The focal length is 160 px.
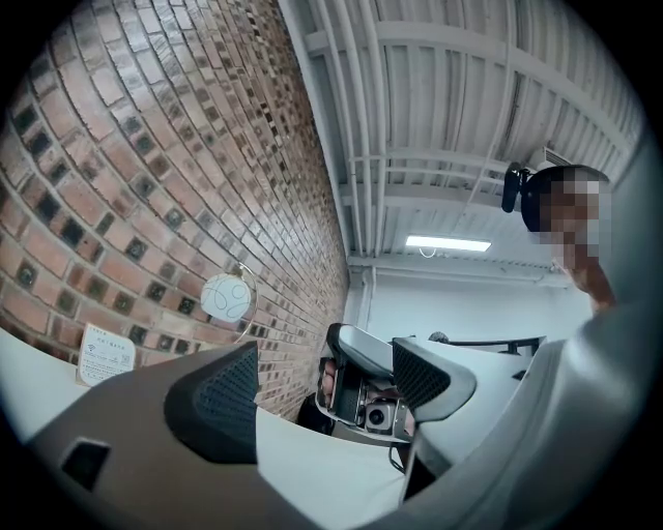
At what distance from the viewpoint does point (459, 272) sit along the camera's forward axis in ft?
7.960

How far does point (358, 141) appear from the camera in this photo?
4.037 feet

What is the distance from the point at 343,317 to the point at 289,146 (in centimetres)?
284.5

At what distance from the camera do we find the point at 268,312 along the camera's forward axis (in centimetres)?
74.0

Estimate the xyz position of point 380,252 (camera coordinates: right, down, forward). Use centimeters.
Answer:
(112.2, -18.2, 314.5)

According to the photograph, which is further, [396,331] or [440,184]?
[396,331]

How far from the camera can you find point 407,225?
2408mm

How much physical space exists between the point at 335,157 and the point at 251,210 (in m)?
1.692

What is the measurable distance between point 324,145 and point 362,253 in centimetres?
186.0

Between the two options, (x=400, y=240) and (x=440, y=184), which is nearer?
(x=440, y=184)

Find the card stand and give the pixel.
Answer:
(107, 354)

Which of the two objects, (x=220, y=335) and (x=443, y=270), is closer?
(x=220, y=335)

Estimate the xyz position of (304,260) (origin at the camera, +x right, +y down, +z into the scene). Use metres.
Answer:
(-0.160, -0.003, 1.089)

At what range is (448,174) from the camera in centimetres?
126.9

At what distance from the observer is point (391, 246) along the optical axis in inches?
117.06

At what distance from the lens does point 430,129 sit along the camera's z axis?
1.182 metres

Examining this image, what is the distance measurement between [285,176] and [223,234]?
481mm

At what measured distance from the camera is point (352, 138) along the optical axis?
1158mm
